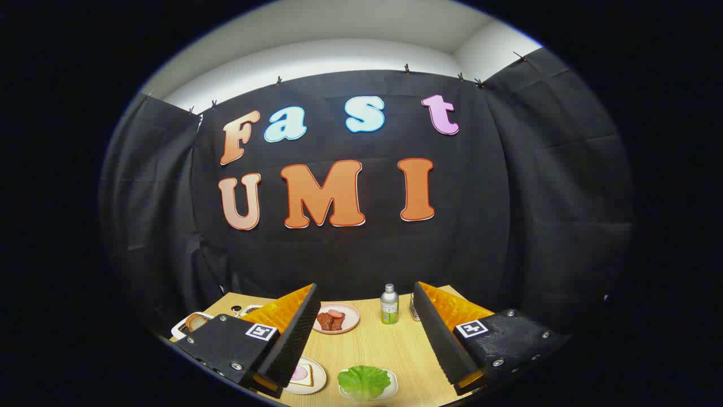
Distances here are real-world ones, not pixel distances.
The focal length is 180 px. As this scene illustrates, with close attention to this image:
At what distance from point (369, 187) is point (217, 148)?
3.196 feet

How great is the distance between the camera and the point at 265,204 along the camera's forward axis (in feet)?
2.73

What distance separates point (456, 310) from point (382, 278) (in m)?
0.84

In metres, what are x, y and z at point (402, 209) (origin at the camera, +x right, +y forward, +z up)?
(0.165, 0.853, 0.008)

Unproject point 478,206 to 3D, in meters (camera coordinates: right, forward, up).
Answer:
(0.580, 0.841, 0.029)

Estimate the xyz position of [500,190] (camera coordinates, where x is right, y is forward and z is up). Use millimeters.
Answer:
(705, 795, 123)

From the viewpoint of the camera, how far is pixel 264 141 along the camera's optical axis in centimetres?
81.0

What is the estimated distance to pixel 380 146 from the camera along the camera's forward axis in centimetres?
83.6

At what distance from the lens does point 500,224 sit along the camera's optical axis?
80.6 cm

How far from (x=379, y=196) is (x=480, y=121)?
780mm

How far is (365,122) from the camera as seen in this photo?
833mm

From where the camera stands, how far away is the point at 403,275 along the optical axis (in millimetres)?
870

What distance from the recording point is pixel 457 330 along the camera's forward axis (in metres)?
0.07

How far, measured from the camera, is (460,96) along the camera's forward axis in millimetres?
833

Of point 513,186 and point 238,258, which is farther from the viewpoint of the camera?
point 238,258

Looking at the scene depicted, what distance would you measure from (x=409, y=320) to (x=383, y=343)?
6.65 inches

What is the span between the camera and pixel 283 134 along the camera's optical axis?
0.81 metres

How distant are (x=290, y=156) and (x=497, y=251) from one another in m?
1.23

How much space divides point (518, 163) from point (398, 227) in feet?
2.48

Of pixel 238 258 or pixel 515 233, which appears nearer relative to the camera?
pixel 515 233
